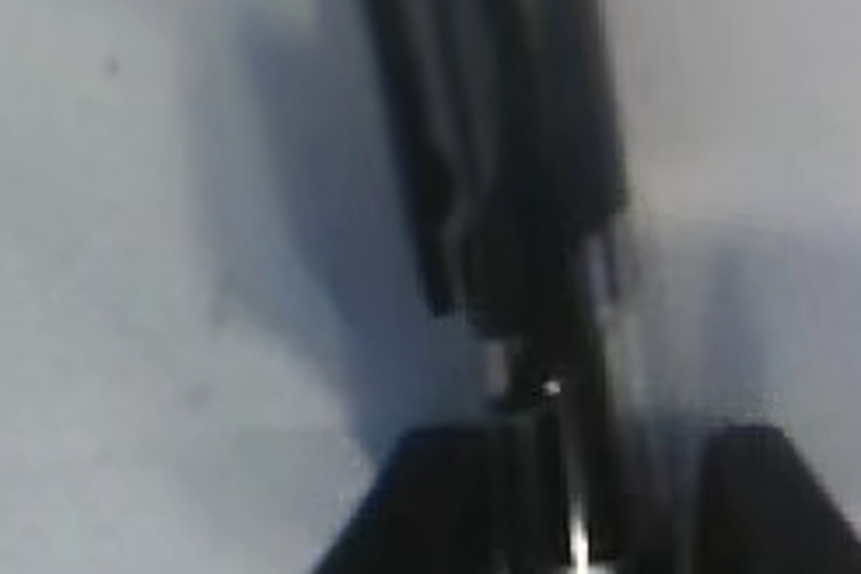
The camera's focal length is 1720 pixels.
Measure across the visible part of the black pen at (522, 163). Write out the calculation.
Actual size ≈ 1.4 cm
Opposite edges: (402, 190), (618, 143)
Size in the image = √((618 − 402)² + (190 − 143)²) = 221 px
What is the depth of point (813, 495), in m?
0.105
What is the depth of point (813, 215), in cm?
11.1
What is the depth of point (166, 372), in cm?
11.2
